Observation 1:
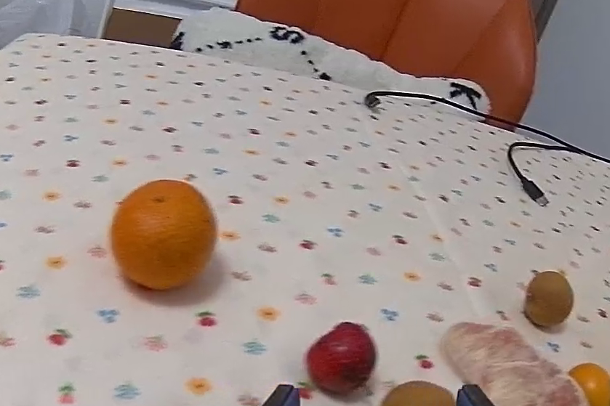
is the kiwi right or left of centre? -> right
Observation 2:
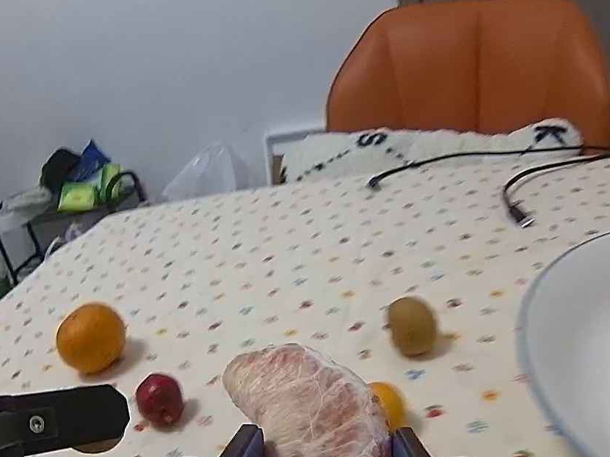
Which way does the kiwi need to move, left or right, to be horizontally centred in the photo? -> left
